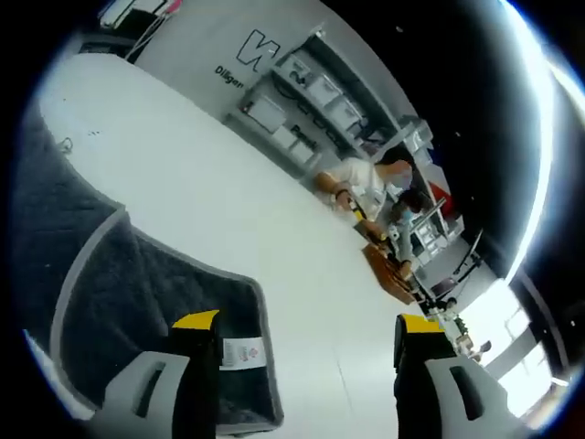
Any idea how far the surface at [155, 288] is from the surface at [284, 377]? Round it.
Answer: About 6 inches.
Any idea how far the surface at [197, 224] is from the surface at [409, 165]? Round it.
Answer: About 50 inches.
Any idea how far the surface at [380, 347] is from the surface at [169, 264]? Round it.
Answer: About 18 inches.
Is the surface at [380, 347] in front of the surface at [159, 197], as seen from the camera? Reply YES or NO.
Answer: NO.
